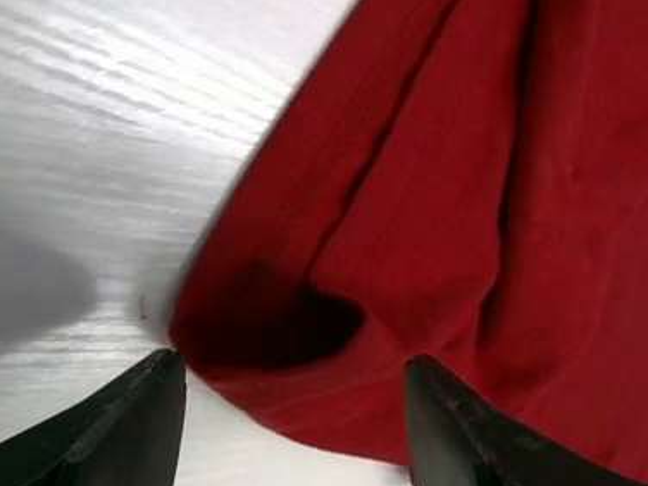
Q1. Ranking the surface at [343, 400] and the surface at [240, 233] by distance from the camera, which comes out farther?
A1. surface at [343, 400]

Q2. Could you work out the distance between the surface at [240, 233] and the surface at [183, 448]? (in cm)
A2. 6.5

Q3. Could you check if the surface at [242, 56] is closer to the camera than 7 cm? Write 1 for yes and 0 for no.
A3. 0

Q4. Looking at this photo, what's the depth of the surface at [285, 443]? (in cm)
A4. 21.7

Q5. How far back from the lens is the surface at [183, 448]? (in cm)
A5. 18.7

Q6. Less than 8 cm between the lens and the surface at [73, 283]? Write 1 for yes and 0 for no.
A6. 0

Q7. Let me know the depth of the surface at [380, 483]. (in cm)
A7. 26.3

